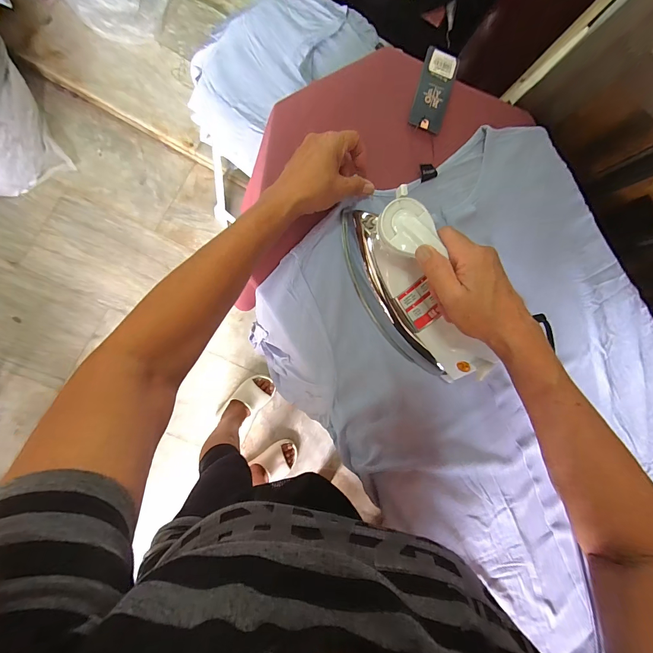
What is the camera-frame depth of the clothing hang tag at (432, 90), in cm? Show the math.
Edges: (444, 52), (422, 130)
True span parallel to the image plane ≈ 10.9 cm
Span in the image = √((444 − 422)² + (130 − 52)²) = 81 px
Focal length ≈ 330 px
Distance from the camera = focal length × true span ÷ span in the image = 330 × 10.9 ÷ 81 = 44.4 cm
